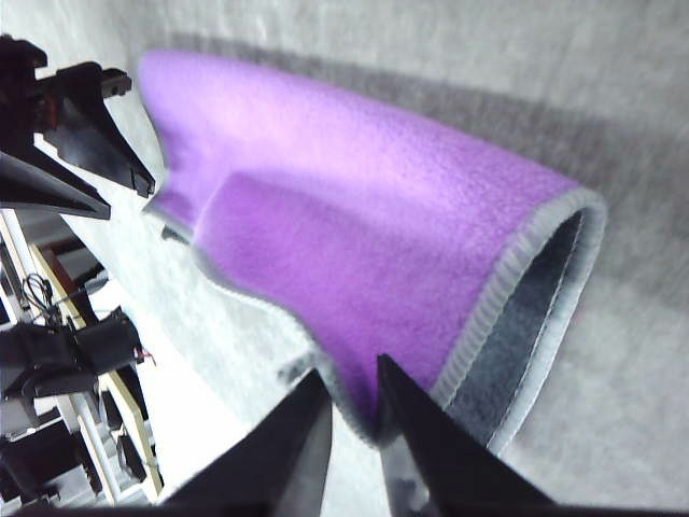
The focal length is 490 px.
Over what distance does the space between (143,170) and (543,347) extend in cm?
23.3

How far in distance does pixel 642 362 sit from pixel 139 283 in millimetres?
496

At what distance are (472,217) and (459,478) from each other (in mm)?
83

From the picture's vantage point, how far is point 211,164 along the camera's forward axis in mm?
255

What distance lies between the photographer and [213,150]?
0.820ft

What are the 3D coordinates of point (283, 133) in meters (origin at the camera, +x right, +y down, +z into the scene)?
(-0.029, -0.051, 0.201)

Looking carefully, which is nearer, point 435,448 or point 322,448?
point 435,448

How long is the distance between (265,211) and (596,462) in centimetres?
15.5

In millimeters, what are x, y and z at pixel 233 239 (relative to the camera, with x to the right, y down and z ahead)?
(-55, -8, 220)

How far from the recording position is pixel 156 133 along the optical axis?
29.5 cm

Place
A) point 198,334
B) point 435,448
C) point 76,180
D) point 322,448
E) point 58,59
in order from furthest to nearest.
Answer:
point 58,59 → point 198,334 → point 76,180 → point 322,448 → point 435,448

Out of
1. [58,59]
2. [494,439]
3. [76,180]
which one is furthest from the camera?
[58,59]

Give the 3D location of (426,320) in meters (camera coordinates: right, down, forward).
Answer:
(0.021, 0.019, 0.143)

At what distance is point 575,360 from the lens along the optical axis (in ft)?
0.469

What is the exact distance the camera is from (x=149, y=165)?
14.51 inches

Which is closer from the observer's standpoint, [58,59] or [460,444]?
[460,444]

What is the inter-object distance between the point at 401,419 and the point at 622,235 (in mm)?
74

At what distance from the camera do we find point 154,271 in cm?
45.8

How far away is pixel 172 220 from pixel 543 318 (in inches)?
8.54

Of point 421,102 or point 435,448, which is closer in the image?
point 435,448

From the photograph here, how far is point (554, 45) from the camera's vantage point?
0.118 metres

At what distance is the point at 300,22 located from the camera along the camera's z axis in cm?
18.5

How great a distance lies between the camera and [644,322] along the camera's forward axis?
12.4 centimetres
